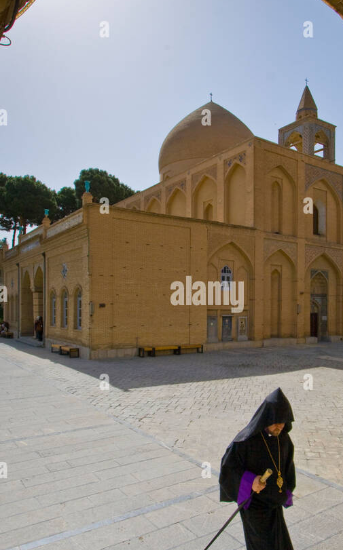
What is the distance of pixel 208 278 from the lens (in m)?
20.6

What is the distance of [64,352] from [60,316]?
2886 mm

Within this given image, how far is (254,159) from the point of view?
22327 mm

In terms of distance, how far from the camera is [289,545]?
258 centimetres

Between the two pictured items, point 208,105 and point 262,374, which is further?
point 208,105

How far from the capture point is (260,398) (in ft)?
30.7

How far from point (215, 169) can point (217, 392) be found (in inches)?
693

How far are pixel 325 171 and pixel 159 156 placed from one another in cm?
1229

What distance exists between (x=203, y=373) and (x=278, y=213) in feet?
44.8

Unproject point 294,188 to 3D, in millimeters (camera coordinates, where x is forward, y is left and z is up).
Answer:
(24342, -7361, 5054)

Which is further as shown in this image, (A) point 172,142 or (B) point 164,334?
(A) point 172,142

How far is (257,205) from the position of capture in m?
22.3

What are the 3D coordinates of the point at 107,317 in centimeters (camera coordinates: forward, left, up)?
(1711, 261, -186)

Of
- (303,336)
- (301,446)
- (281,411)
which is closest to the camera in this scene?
(281,411)

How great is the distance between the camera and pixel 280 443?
276 cm

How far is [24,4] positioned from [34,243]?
23.6 m

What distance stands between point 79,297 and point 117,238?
133 inches

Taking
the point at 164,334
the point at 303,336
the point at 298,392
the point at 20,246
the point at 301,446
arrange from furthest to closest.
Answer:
the point at 20,246, the point at 303,336, the point at 164,334, the point at 298,392, the point at 301,446

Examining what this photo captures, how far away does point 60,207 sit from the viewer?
4130cm

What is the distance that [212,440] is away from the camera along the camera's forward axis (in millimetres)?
6244

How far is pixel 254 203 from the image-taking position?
22.2 m

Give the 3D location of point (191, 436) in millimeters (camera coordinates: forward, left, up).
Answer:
(6490, -332, -2711)

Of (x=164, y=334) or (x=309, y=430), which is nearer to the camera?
(x=309, y=430)
